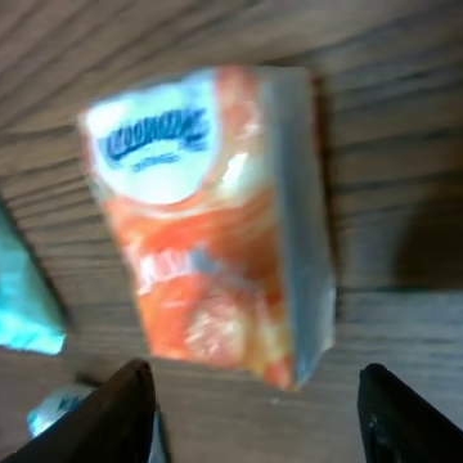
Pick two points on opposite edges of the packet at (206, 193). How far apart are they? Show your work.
True size ~ 6.9 cm
Opposite edges: (192, 72), (227, 367)
Apparent size = sqrt((227 - 192)**2 + (367 - 72)**2) = 297 px
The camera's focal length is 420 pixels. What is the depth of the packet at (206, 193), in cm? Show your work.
Distance = focal length * true size / apparent size = 420 * 6.9 / 297 = 9.8 cm
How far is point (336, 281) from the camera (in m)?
0.115
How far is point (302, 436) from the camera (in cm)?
14.8
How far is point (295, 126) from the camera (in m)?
0.090
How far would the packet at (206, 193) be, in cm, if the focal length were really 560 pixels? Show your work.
Distance = focal length * true size / apparent size = 560 * 6.9 / 297 = 13.0 cm
